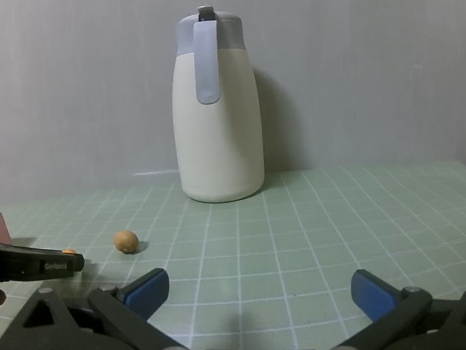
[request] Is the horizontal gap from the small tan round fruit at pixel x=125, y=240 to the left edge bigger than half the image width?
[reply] no
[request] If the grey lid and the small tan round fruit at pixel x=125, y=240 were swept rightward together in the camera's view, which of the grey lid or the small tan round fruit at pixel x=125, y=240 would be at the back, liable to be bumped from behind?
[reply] the small tan round fruit
